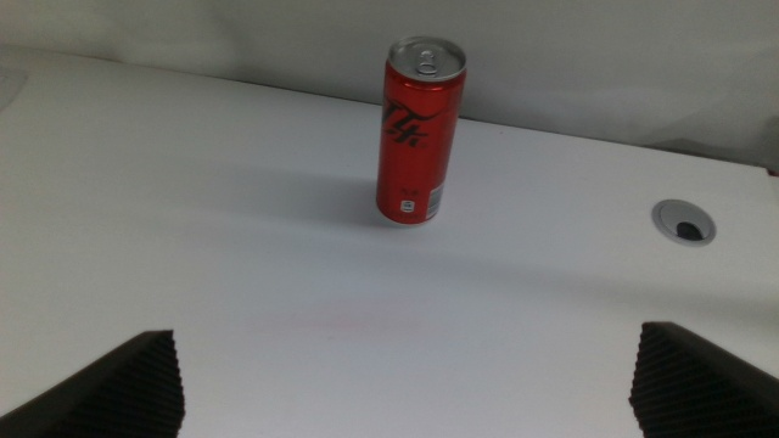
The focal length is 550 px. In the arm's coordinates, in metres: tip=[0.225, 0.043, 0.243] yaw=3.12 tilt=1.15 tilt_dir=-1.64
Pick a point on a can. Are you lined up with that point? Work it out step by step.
Can: pixel (416, 132)
Going straight down, the gripper lands: below the image
Gap right in the image ≈ 0.027 m
Gap up in the image ≈ 0.262 m
Image right, in the arm's axes = (cos(yaw), sin(yaw)) = (cos(3.12), sin(3.12)) = (-1.000, 0.022)
Image up, in the arm's axes = (-sin(yaw), cos(yaw)) = (-0.022, -1.000)
Move = gap right × image right + gap up × image up = 0.027 × (-1.000, 0.022) + 0.262 × (-0.022, -1.000) = (-0.033, -0.261) m
New position = tip + move = (0.225, 0.043) + (-0.033, -0.261) = (0.192, -0.218) m
Distance to move = √((-0.033)² + (-0.261)²) = 0.263 m
Lined up (within 0.02 m)? 0.263 ≥ 0.02, so no
